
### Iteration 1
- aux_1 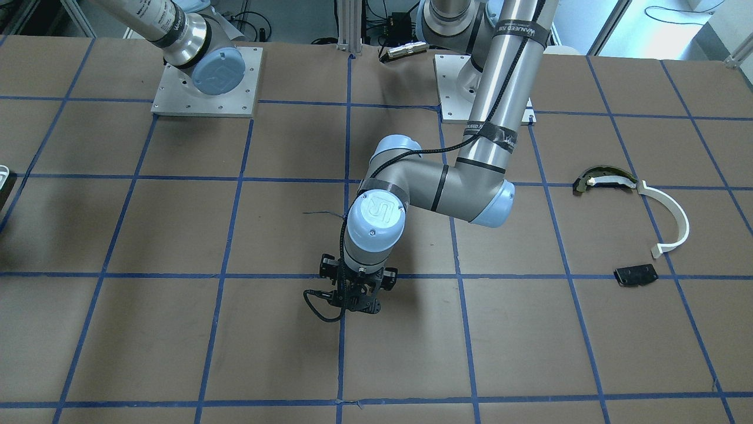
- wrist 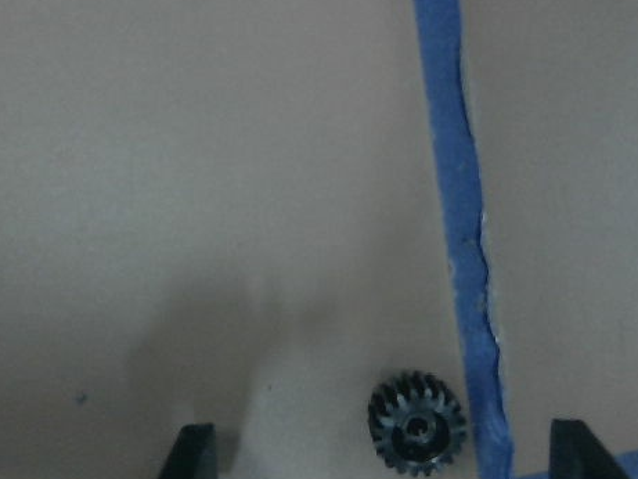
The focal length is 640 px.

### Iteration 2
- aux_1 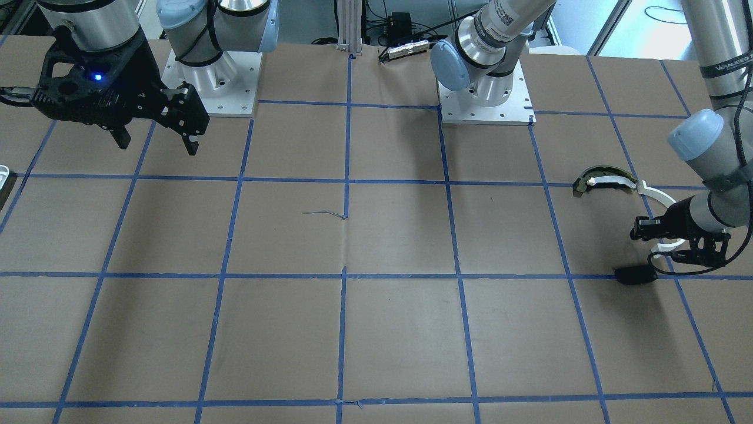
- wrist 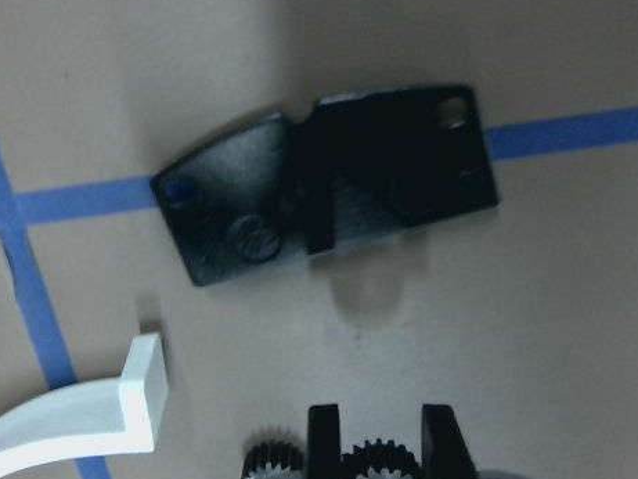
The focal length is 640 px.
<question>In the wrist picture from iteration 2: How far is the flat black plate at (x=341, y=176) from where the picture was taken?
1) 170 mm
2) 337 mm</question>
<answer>1</answer>
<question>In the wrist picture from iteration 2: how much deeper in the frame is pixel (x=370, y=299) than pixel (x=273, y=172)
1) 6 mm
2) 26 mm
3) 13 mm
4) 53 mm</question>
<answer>2</answer>
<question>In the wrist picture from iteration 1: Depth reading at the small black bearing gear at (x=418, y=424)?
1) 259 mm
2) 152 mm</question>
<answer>2</answer>
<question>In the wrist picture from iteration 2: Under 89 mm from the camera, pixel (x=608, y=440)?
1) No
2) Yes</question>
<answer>1</answer>
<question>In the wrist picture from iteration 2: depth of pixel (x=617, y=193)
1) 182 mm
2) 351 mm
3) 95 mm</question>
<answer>1</answer>
